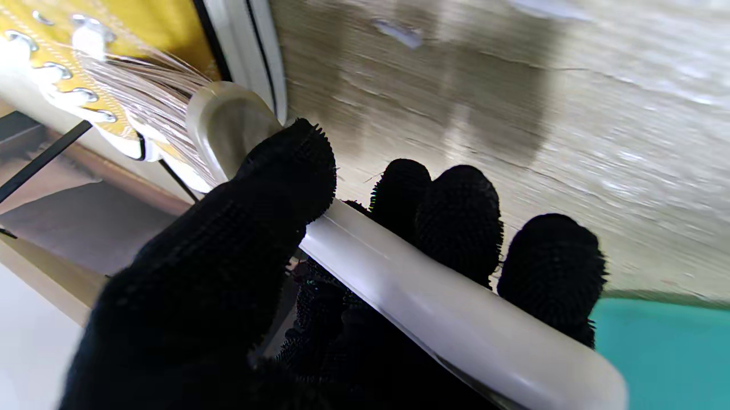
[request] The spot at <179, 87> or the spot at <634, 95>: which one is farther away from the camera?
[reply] the spot at <179, 87>
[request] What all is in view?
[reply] A pale-handled brush, black textured gripper fingers, a yellow shoe with white trim, a worn light-coloured surface and a teal patch at the lower right.
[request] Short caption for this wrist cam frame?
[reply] Cleaning brush near a yellow sneaker
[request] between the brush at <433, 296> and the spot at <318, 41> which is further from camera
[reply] the spot at <318, 41>
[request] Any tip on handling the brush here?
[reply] Keep a firm grip on the smooth handle and avoid crushing the bristles.
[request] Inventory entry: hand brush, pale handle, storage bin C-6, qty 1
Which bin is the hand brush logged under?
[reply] The hand brush is logged under bin C-6.
